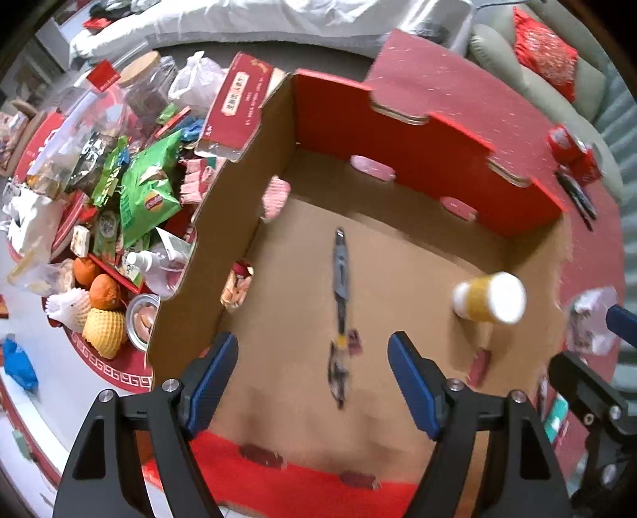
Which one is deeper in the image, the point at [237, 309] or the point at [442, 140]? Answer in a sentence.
Given the point at [442, 140] and the point at [237, 309], the farther one from the lens is the point at [237, 309].
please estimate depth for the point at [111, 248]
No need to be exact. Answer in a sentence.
The estimated depth of the point at [111, 248] from the camera is 13 inches.
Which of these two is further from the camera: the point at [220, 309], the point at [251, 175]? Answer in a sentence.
Of the point at [220, 309] and the point at [251, 175], the one sitting further away is the point at [220, 309].
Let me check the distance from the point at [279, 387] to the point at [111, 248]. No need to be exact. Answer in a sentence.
The distance separating the point at [279, 387] and the point at [111, 248] is roughly 15 inches.
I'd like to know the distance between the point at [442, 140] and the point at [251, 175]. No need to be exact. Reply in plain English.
Straight-line distance, the point at [442, 140] to the point at [251, 175]: 5 inches.
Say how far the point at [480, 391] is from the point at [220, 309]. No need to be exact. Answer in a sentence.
The point at [220, 309] lies at a distance from the point at [480, 391] of about 9 inches.
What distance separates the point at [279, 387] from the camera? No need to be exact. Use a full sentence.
The distance from the camera to the point at [279, 387] comes out to 7 inches.
